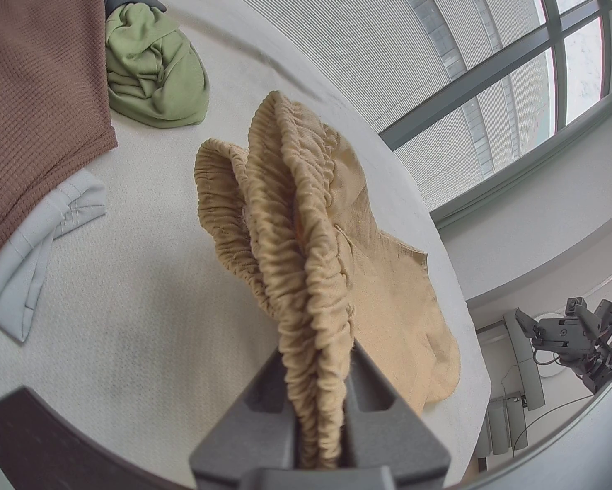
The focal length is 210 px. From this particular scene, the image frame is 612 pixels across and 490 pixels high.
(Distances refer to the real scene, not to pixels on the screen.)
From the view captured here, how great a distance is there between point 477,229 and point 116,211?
7.307 ft

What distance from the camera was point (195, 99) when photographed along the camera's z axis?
0.450 ft

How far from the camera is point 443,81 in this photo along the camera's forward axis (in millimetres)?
932

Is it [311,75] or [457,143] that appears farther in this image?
[457,143]

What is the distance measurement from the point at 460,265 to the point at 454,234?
0.287 m

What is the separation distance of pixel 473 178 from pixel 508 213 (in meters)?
0.440

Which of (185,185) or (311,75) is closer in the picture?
(185,185)

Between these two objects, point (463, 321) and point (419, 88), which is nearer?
point (463, 321)

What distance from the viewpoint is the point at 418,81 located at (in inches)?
37.27

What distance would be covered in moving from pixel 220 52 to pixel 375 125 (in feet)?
4.072

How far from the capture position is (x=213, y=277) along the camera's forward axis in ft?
0.406

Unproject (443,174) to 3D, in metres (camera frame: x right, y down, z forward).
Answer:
(1.127, -0.553, 1.497)

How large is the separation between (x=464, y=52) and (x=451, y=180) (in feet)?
3.360

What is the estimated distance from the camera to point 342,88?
0.978m

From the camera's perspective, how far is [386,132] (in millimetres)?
1251

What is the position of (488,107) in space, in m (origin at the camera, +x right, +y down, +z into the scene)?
(1.249, -0.903, 0.977)

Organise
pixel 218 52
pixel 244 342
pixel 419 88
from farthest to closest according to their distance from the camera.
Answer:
1. pixel 419 88
2. pixel 218 52
3. pixel 244 342

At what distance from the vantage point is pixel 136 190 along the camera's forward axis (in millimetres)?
104

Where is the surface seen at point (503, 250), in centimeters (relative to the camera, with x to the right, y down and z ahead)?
(167.1, 9.3, 141.1)

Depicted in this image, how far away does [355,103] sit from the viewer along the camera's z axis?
1.059 metres

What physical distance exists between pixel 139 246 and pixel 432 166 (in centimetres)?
181.1

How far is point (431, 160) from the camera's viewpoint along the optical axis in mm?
1387

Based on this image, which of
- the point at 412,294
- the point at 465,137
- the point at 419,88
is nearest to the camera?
the point at 412,294
